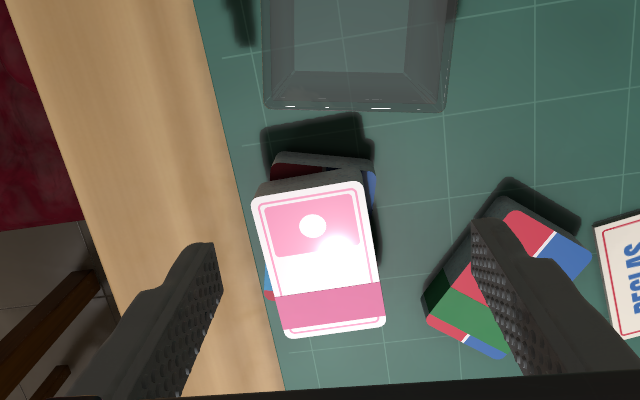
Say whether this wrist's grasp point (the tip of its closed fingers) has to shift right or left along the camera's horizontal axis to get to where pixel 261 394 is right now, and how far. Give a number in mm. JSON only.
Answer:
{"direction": "left", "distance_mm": 17}

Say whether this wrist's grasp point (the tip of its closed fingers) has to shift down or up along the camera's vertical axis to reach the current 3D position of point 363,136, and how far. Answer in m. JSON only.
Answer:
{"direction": "up", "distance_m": 0.056}

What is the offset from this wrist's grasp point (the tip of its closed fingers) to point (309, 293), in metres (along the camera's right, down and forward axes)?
(-0.013, 0.032, 0.098)

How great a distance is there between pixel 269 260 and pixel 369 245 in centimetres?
5.4

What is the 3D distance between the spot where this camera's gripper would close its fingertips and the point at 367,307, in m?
0.11

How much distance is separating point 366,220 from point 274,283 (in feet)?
0.20

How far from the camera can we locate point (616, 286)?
0.30 m

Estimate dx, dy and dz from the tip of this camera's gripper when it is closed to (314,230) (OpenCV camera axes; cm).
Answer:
(-1.0, -0.3, 8.4)

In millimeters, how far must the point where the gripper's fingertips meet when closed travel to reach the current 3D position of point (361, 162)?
117

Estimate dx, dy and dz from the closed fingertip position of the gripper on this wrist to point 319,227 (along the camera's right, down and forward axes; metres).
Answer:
(-0.008, -0.005, 0.083)

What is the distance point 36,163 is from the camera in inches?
27.28

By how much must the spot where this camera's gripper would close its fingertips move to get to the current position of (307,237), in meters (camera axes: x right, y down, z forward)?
(-0.014, 0.000, 0.086)

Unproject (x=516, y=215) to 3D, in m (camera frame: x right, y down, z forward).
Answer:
(0.109, 0.009, 0.264)

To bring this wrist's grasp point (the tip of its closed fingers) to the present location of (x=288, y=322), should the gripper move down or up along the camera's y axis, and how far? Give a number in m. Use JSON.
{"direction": "down", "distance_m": 0.050}

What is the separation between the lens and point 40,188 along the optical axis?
70.7 cm

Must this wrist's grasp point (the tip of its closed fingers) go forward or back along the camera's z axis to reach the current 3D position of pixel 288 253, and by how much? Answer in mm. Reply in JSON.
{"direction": "forward", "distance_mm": 90}

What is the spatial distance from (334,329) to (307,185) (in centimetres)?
8.6

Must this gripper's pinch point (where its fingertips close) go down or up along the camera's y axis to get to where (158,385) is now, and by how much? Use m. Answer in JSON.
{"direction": "down", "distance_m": 0.023}

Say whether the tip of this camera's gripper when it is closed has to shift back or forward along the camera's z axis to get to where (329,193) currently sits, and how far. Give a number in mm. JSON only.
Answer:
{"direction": "forward", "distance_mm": 76}

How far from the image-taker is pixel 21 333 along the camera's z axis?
1022 mm
